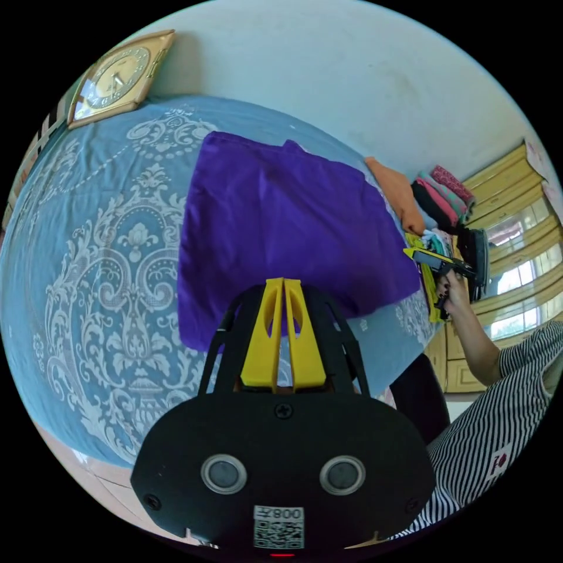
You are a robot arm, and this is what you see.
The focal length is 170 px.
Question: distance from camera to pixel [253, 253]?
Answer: 27.6 cm from the camera.

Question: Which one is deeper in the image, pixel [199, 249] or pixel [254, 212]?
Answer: Pixel [254, 212] is farther.

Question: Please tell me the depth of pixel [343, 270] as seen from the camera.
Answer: It's roughly 35.7 cm from the lens.

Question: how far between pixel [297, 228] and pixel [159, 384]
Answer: Roughly 36.5 cm.

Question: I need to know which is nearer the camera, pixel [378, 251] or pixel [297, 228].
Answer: Pixel [297, 228] sits closer.

